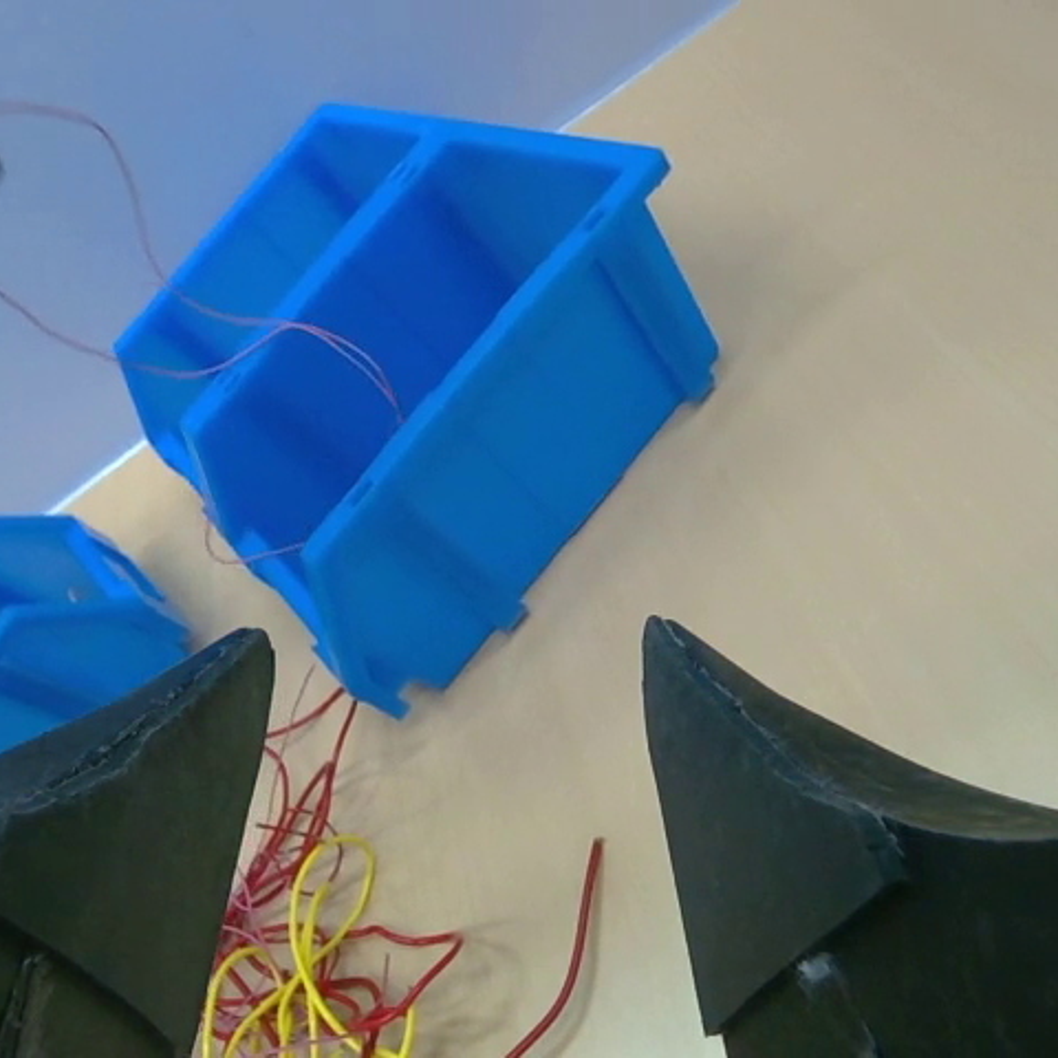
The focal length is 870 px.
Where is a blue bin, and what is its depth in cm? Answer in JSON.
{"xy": [497, 265], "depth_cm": 46.9}
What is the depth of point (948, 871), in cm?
5.1
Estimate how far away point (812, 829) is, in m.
0.073
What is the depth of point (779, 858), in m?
0.081
